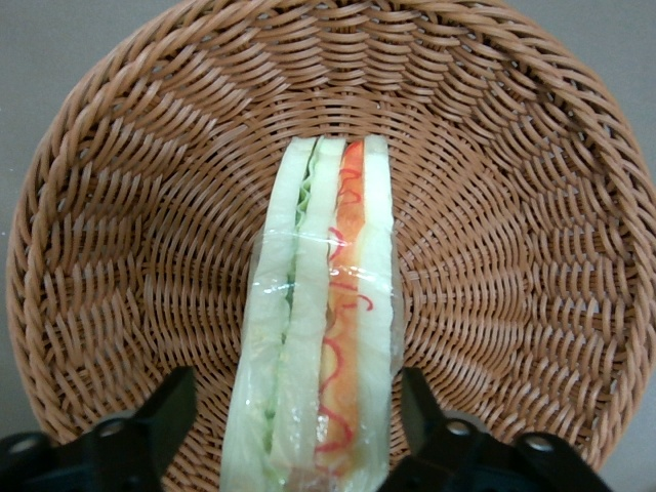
What's the horizontal offset of the sandwich near [323, 328] from the tool tip in this view?
Answer:
1.0 centimetres to the right
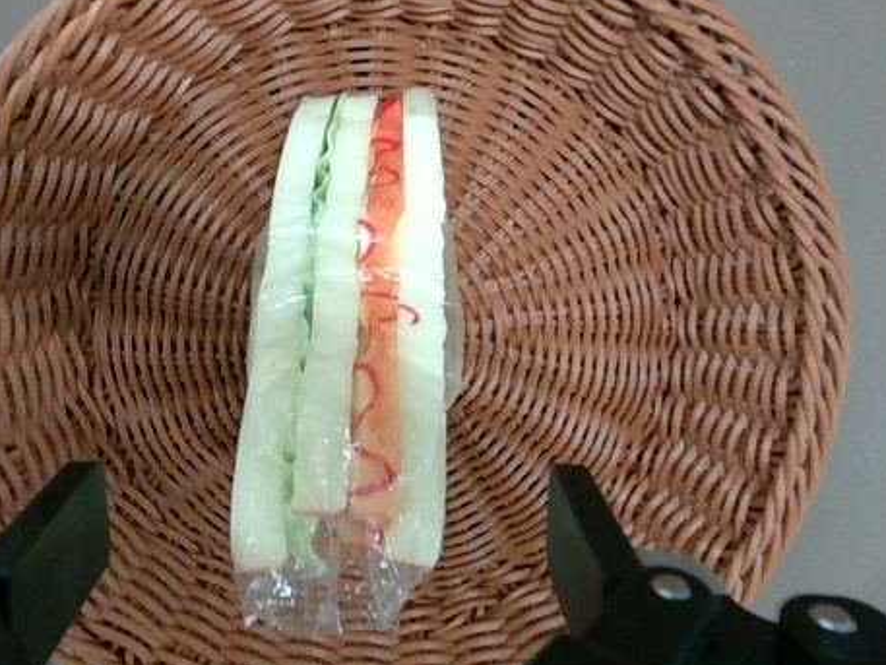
What's the horizontal offset of the basket near [636, 249] from the tool tip in this view?
Answer:
10.4 centimetres to the right
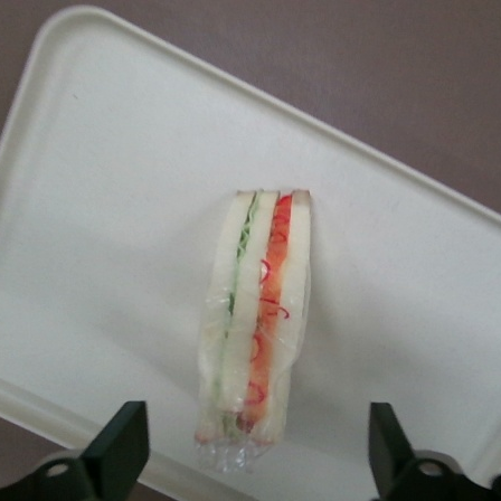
What's the horizontal offset of the tray near [436, 312] from the tool tip in this view?
Answer:
10.4 centimetres to the right
